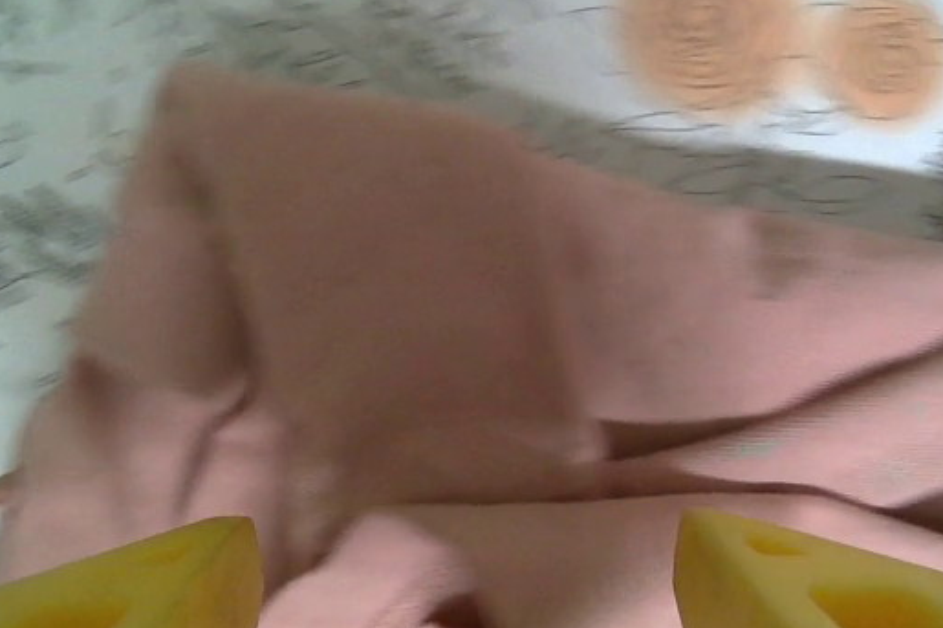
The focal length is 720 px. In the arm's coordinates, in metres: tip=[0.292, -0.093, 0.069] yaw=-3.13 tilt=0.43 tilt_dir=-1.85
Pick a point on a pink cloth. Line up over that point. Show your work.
Pink cloth: at (462, 357)
Spot straight below the gripper: (444, 476)
Gap right in the picture ~ 0.003 m
Gap up in the picture ~ 0.020 m
Picture right, in the arm's axes = (cos(yaw), sin(yaw)) = (cos(-3.13), sin(-3.13)) = (-1.000, -0.012)
Picture up, in the arm's axes = (-sin(yaw), cos(yaw)) = (0.012, -1.000)
Move = gap right * picture right + gap up * picture up = 0.003 * (-1.000, -0.012) + 0.020 * (0.012, -1.000) = (-0.003, -0.020) m
Goal = tip + move = (0.292, -0.093) + (-0.003, -0.020) = (0.289, -0.113) m
Length of the move = sqrt((-0.003)**2 + (-0.020)**2) = 0.02022 m
Lined up before the move (within 0.02 m)? 0.02022 >= 0.02, so no
